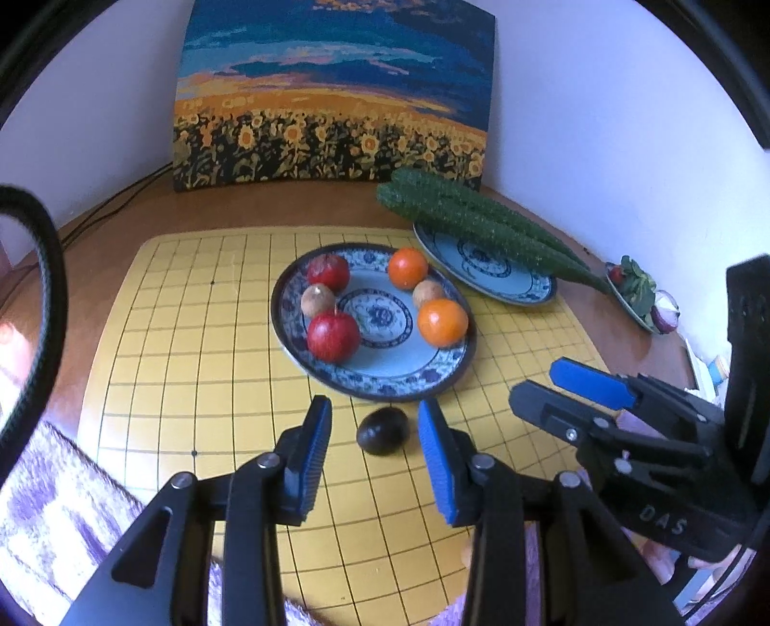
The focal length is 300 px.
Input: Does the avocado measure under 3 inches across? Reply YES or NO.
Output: YES
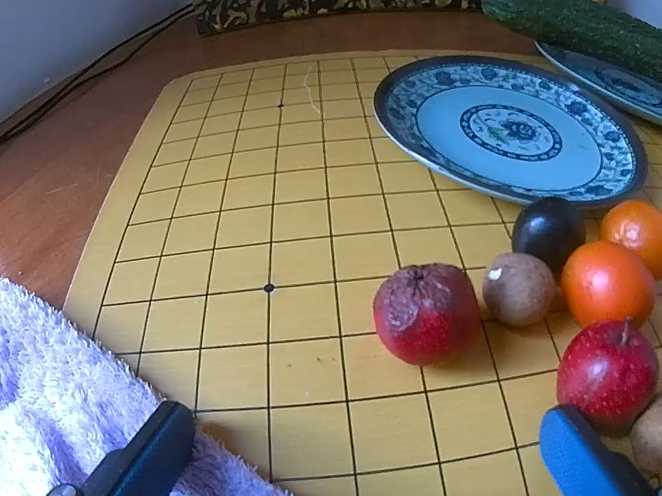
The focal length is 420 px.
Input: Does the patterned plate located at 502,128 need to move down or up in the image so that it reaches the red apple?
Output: Down
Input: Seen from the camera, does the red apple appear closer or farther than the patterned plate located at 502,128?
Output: Closer
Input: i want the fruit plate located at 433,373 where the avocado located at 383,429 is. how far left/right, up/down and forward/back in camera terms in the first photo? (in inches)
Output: Left: 1.3 inches / down: 0.8 inches / back: 1.9 inches
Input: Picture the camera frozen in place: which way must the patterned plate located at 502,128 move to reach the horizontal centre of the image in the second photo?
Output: Left
